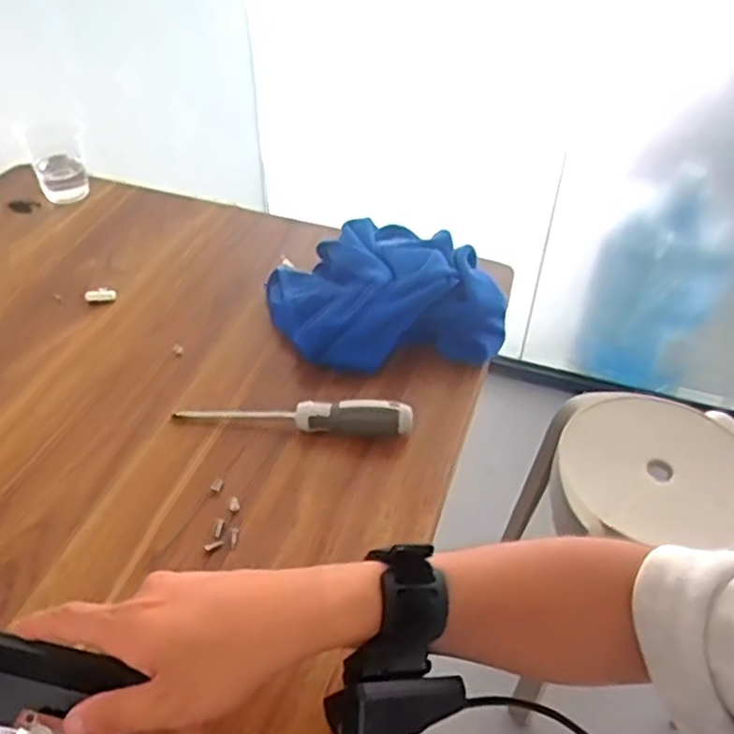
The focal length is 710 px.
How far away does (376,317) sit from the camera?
0.58 metres

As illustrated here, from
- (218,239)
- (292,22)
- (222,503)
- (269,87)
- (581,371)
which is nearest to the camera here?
(222,503)

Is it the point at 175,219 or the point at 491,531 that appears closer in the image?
the point at 175,219

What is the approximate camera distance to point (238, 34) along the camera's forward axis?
1.37 metres

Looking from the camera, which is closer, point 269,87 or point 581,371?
point 269,87

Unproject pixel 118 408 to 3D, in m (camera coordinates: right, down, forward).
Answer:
(-0.200, 0.034, 0.576)

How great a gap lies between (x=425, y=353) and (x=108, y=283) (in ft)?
1.09

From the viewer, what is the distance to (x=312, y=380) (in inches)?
23.61

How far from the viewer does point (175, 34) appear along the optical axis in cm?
128.2

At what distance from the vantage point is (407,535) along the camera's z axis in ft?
1.62

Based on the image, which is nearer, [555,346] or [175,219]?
[175,219]

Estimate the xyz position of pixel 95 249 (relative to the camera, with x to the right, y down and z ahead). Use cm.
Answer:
(-29.8, -12.9, 78.1)

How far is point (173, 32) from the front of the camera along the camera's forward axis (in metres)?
1.28

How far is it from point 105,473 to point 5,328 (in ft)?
0.62

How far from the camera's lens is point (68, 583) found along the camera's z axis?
1.465 ft

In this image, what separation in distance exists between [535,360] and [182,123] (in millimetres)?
954

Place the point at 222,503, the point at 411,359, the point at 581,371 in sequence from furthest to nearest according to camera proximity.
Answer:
the point at 581,371, the point at 411,359, the point at 222,503

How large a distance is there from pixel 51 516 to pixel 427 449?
27.3 centimetres

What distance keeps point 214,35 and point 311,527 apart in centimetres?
110.7

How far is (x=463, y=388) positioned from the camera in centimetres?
60.0

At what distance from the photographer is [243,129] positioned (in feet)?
5.16

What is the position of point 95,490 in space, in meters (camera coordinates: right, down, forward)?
(-0.196, 0.089, 0.516)

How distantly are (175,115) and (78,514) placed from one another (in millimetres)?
1141
